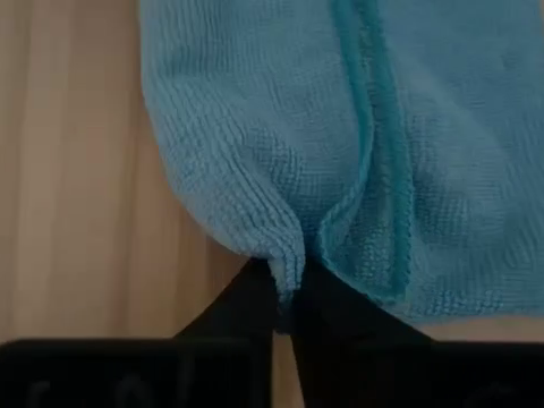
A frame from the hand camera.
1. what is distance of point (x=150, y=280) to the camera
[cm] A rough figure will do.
About 10 cm.
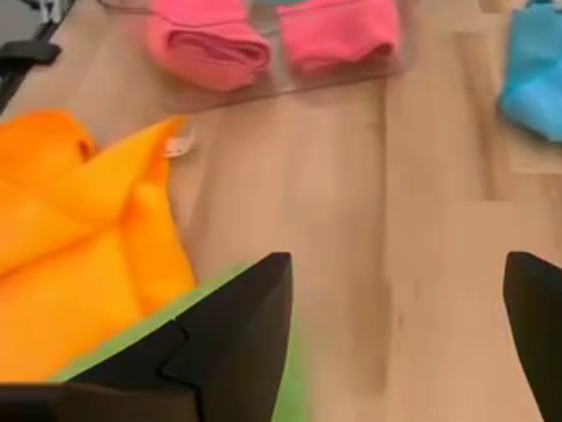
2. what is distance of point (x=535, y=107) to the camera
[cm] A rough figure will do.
About 37 cm.
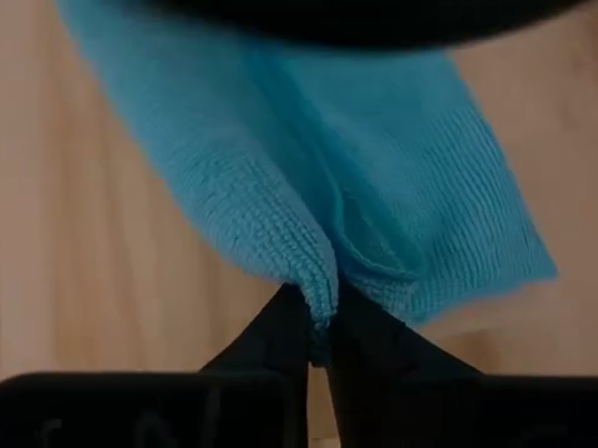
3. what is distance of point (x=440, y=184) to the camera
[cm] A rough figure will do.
About 13 cm.
